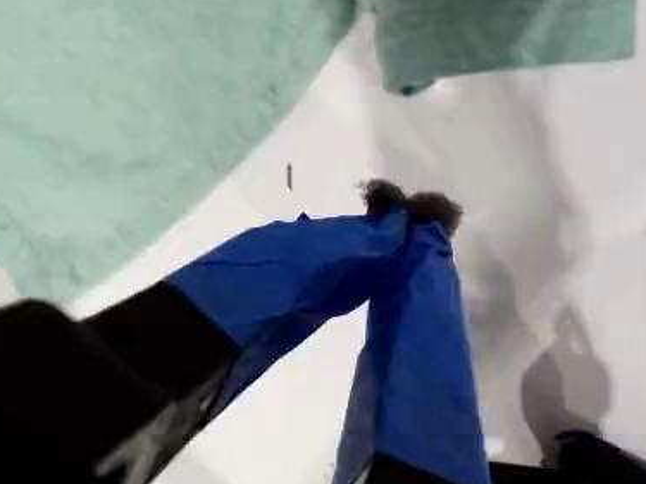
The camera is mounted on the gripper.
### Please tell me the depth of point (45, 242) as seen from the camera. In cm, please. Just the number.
38

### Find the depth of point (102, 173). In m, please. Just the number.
0.35

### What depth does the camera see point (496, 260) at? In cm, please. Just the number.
31

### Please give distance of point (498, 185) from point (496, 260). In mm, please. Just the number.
31

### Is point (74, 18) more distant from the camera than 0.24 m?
Yes

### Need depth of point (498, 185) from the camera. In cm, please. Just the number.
30

